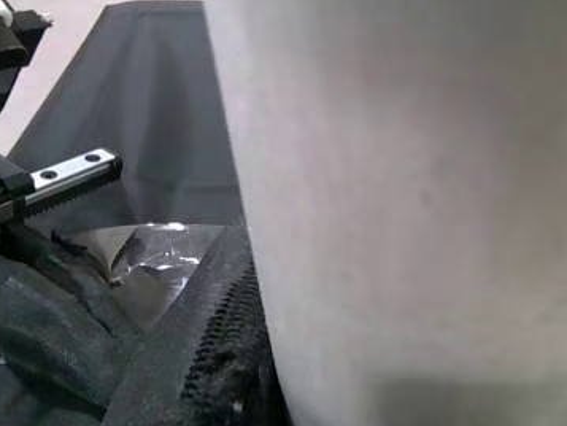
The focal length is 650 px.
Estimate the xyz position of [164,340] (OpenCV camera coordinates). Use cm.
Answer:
(-1.1, 1.2, 6.7)

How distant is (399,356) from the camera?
0.054 metres

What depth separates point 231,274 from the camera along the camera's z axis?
0.234 feet

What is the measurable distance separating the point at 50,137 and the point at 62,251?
124mm

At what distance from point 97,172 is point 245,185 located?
22.3 centimetres

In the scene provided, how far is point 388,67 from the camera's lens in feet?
0.140

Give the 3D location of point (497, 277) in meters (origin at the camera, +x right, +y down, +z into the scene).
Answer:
(0.017, 0.005, 0.051)

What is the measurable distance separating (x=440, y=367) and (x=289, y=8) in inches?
1.23

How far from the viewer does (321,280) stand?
54 mm

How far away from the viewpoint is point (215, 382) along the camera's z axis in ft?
0.204

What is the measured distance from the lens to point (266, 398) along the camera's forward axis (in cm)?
6.5

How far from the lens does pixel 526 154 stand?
4.5 centimetres

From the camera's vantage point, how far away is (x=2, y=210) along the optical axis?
0.233 metres

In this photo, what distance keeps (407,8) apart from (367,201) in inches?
0.65

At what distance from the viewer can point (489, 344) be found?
0.052 meters

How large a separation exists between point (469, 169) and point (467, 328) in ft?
0.045

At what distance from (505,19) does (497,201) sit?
0.58 inches

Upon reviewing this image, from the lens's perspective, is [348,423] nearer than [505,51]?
No

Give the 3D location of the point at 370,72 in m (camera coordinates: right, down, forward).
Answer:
(0.006, -0.010, 0.044)
